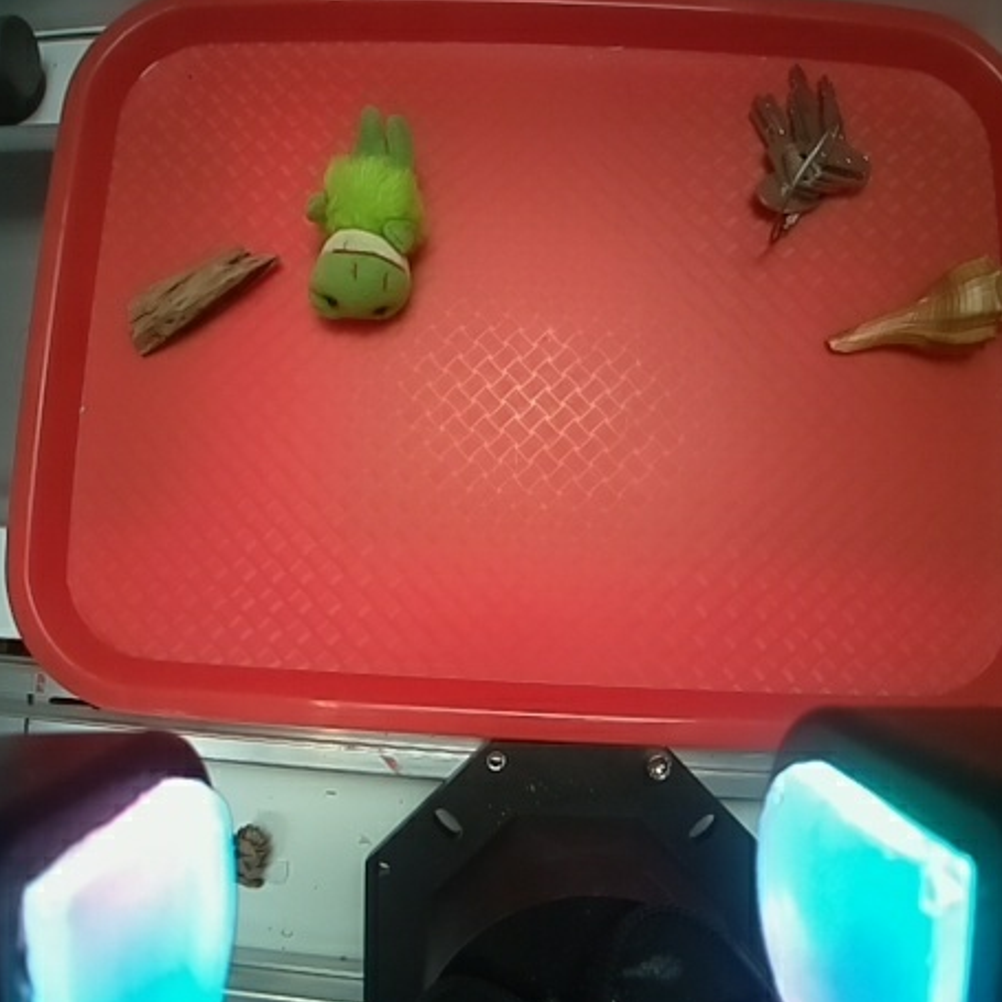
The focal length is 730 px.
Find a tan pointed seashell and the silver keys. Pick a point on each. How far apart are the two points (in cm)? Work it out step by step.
Tan pointed seashell: at (943, 311), depth ≈ 27.3 cm
Silver keys: at (807, 155), depth ≈ 29.3 cm
Gap across the image ≈ 8.3 cm
Depth gap = 29.3 - 27.3 = 2.0 cm
Total distance = √(gap across the image² + depth gap²) = √(8.3² + 2.0²) = 8.5 cm
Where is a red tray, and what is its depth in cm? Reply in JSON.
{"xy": [571, 485], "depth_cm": 29.0}
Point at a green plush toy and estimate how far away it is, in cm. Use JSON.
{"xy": [366, 212], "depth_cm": 28.1}
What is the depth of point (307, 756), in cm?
30.0
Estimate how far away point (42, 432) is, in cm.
29.7
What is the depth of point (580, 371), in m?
0.29
